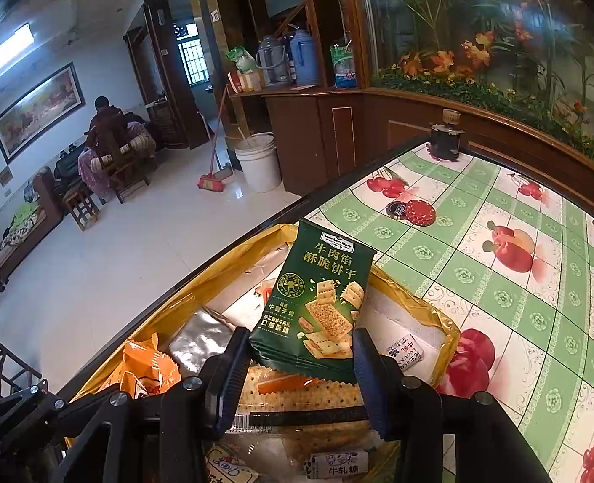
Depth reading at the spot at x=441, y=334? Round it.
16cm
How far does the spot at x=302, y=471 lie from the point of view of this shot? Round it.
11cm
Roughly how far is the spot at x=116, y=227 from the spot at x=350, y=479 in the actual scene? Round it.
263cm
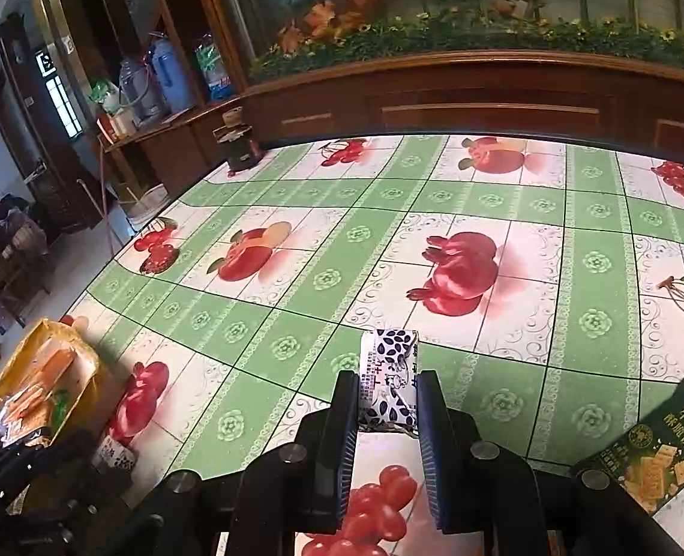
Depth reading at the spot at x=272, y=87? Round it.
118cm
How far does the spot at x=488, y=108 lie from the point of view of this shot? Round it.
92cm
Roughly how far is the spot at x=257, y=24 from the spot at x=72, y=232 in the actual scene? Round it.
338cm
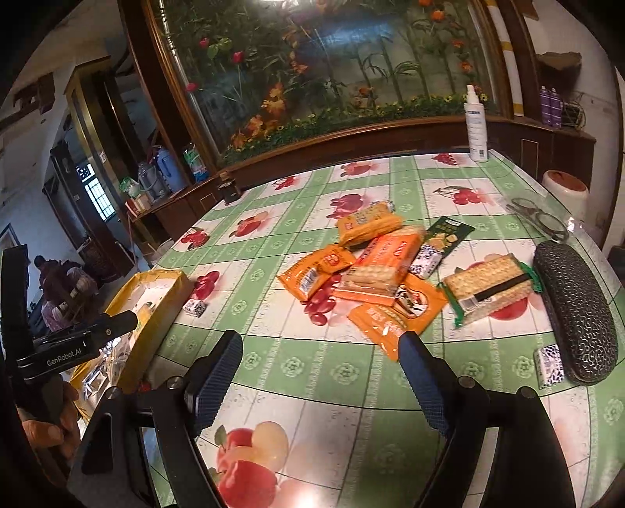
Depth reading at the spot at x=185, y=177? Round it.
141cm
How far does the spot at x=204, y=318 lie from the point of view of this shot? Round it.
29cm
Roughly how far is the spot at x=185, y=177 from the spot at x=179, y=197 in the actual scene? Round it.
18cm
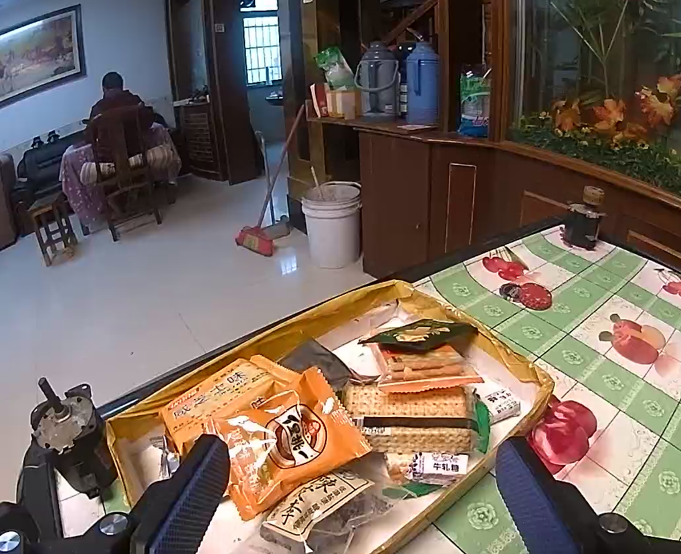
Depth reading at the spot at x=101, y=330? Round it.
174cm
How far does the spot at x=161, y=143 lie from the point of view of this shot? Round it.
294cm
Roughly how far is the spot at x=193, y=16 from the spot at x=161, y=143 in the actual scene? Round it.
204cm
